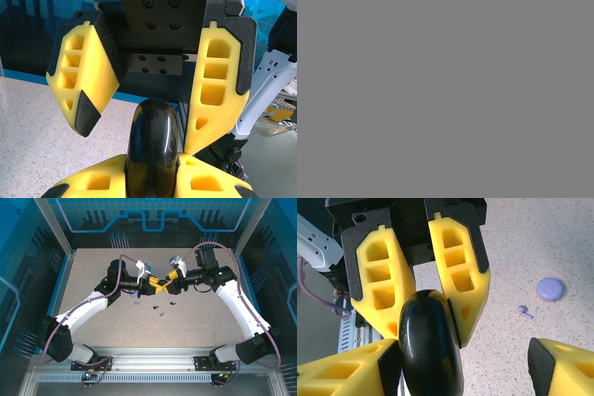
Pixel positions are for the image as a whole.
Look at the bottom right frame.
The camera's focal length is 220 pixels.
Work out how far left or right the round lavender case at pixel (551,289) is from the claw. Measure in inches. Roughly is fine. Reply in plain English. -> The left/right gap between the gripper fingers and the round lavender case at pixel (551,289) measures 7 in to the right.
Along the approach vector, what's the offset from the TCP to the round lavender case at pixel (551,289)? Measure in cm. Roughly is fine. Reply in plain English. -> Counting only the direction the gripper points, the round lavender case at pixel (551,289) is ahead of the jaw tips by 29 cm.
